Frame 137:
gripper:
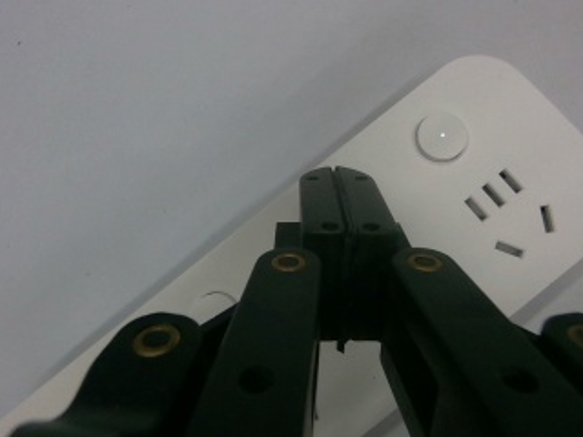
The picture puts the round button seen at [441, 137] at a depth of 11.5 cm.
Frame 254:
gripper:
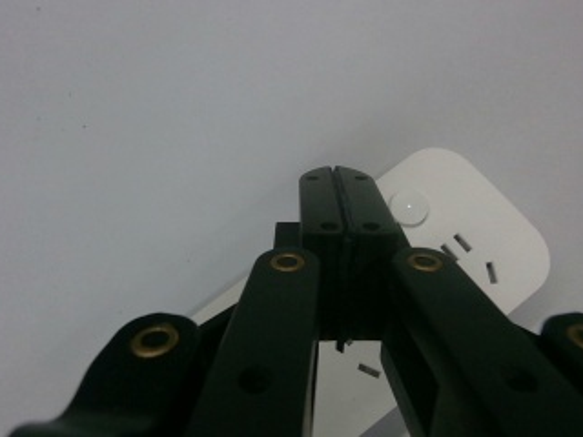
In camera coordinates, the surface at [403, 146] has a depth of 19.4 cm.
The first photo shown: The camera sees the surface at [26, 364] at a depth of 15.6 cm.
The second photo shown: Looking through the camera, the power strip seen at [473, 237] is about 14.5 cm away.
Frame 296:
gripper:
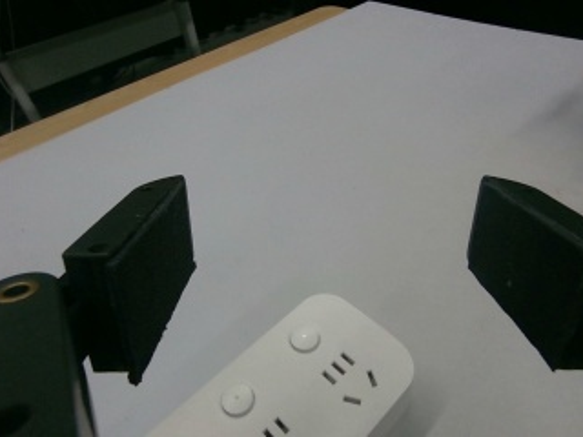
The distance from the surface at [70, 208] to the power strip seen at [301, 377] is 26.1 cm.
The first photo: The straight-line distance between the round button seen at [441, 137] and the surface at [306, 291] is 7.3 cm.
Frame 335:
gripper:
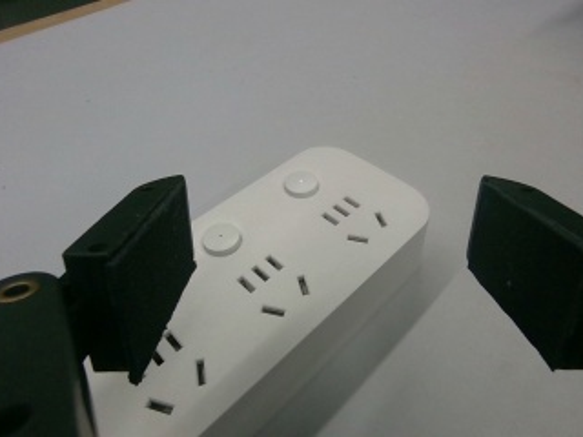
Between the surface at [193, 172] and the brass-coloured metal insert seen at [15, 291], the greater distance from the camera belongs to the surface at [193, 172].
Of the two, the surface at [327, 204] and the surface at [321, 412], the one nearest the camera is the surface at [321, 412].
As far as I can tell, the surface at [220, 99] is 29.3 cm from the camera.
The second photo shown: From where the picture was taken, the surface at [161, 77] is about 22.7 cm away.
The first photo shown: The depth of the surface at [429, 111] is 11.8 cm.
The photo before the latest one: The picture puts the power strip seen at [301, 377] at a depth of 18.3 cm.
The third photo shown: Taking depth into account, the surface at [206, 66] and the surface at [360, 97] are 25.8 cm apart.
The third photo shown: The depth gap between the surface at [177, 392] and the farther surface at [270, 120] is 20.7 cm.
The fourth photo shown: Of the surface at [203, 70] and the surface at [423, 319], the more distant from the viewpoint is the surface at [203, 70].
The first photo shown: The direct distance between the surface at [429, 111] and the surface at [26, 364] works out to 17.4 cm.
